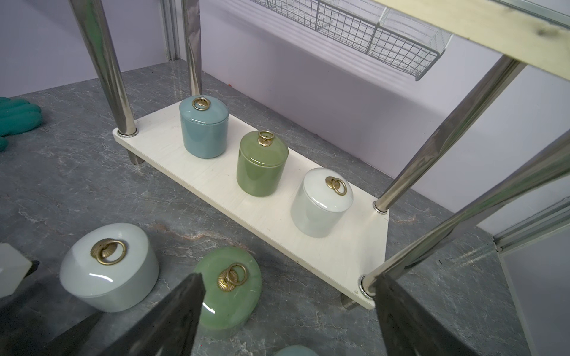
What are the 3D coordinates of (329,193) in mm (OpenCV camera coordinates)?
(57, 26, 266)

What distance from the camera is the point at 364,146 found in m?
0.584

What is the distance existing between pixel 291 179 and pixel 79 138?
0.430m

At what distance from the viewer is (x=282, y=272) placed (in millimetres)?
332

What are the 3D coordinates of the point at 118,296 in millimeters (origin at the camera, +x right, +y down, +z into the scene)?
(-183, 126, 217)

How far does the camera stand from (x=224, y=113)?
1.082 ft

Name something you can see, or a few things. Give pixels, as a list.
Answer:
- pale blue canister (296,352)

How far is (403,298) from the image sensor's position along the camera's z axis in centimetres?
7.6

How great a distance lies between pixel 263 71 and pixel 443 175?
576 mm

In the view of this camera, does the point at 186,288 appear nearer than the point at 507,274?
Yes

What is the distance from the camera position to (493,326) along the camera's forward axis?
371 millimetres

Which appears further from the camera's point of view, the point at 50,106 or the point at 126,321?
the point at 50,106

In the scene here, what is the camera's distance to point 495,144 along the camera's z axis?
45.0cm

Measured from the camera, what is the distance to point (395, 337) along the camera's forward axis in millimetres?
80

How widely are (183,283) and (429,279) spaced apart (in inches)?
19.07

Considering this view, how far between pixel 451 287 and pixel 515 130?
33.7cm

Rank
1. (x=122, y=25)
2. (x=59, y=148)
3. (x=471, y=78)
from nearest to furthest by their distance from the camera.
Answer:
(x=59, y=148) < (x=471, y=78) < (x=122, y=25)

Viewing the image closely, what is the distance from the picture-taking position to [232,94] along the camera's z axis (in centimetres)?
66.5
